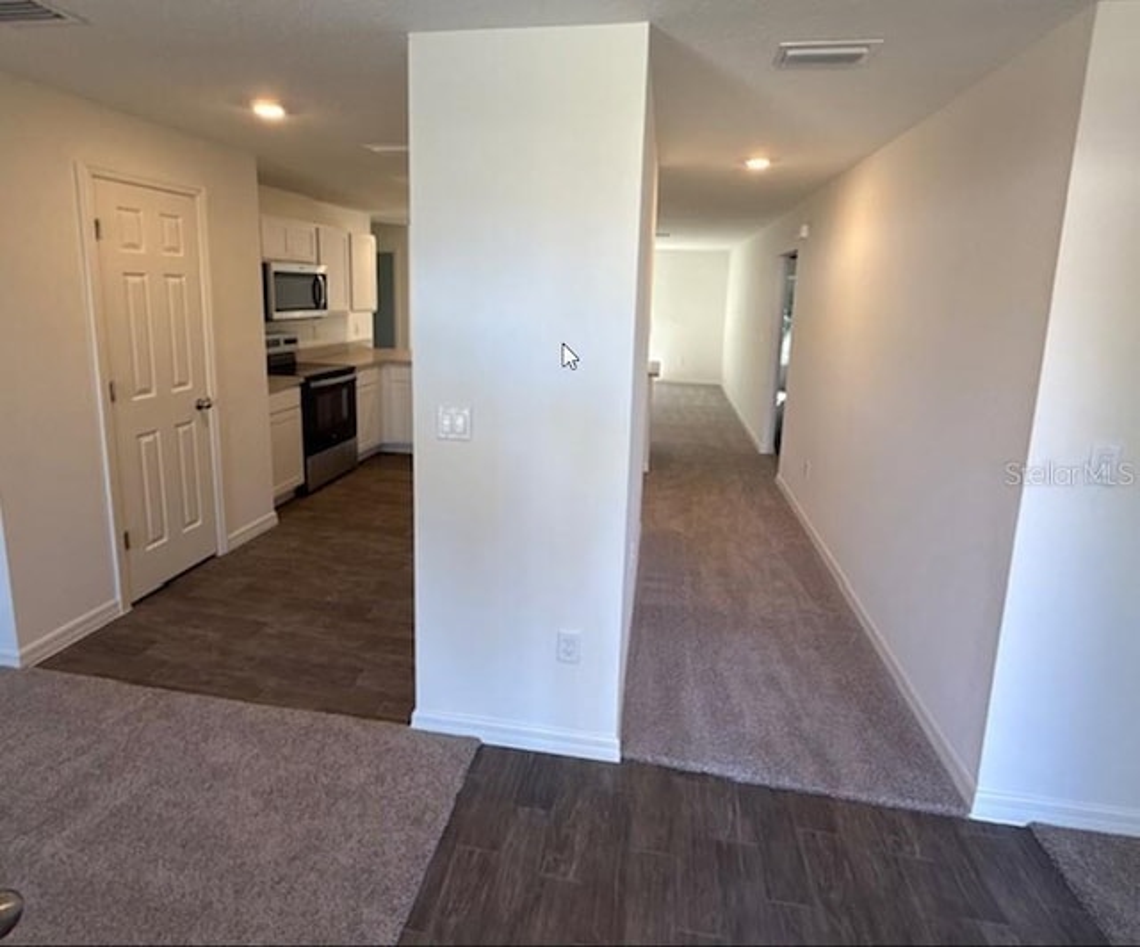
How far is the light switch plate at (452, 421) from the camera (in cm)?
249.2
